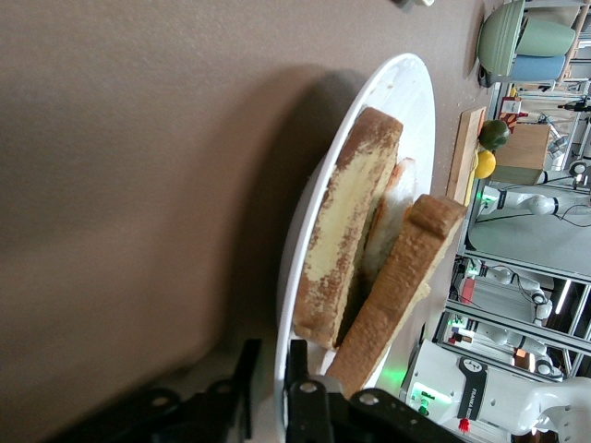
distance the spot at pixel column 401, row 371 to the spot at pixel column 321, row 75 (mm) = 655
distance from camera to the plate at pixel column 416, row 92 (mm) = 203
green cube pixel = not in the image
